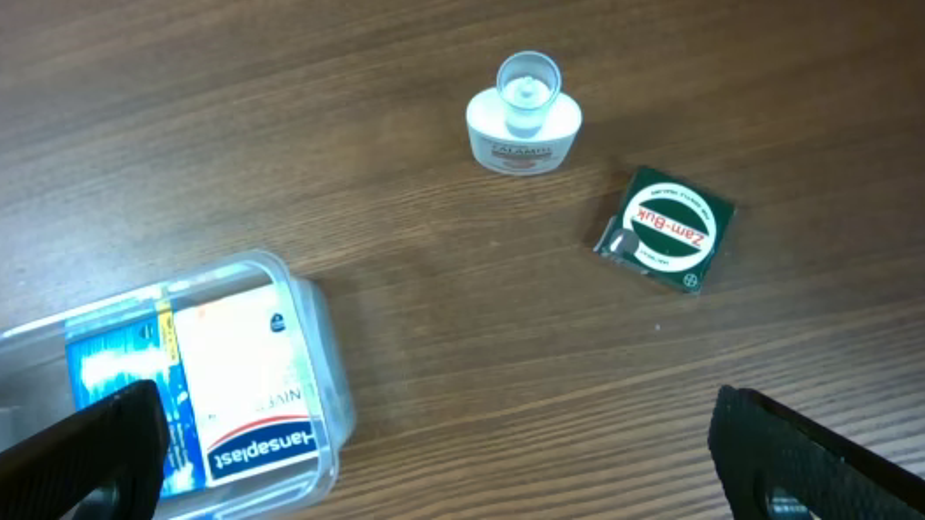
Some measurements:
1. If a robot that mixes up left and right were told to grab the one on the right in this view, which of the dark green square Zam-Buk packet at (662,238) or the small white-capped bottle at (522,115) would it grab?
the small white-capped bottle
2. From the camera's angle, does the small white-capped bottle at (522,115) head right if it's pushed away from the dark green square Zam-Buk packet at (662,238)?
no
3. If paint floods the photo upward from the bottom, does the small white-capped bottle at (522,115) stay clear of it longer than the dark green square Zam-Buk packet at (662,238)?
yes
